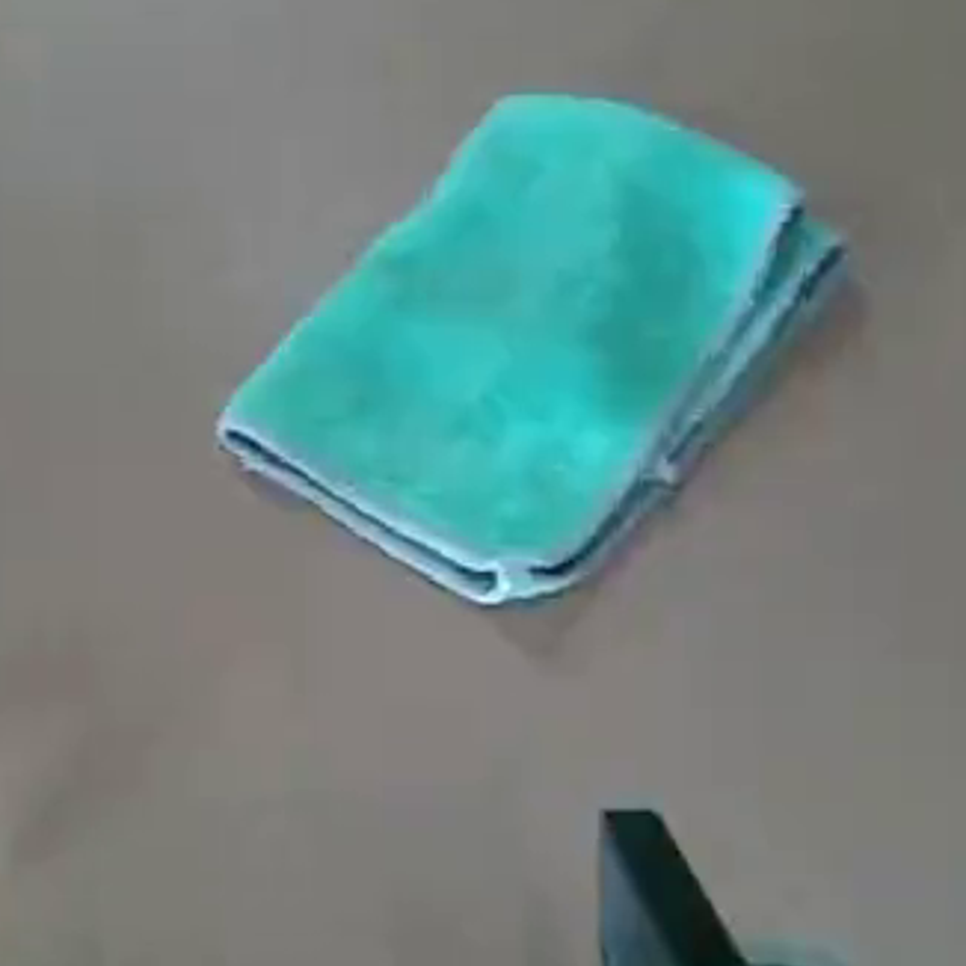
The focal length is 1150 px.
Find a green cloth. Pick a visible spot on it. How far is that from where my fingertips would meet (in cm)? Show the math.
Where the fingertips would meet: pixel (273, 819), depth ≈ 15.6 cm
Green cloth: pixel (499, 389), depth ≈ 30.4 cm
Forward = object depth - fingertip depth = 30.4 - 15.6 = 14.8 cm
Right of the fingertips ≈ 5.2 cm
Down from the fingertips ≈ -6.2 cm
Straight-line distance = √(forward² + right² + down²) = √(14.8² + 5.2² + (-6.2)²) = 16.9 cm
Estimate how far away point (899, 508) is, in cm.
26.9
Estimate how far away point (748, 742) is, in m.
0.246
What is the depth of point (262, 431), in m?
0.316
